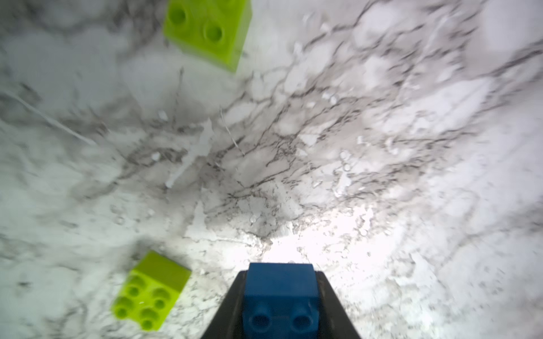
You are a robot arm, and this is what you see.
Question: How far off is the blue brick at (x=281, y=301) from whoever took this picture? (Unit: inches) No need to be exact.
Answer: Approximately 3 inches.

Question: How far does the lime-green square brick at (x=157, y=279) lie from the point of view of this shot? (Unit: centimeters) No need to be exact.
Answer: Approximately 11 centimeters.

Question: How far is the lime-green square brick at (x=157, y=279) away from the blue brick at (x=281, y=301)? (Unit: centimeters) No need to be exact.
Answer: Approximately 8 centimeters.

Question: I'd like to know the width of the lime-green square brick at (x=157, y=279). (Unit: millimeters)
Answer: Approximately 30 millimeters.

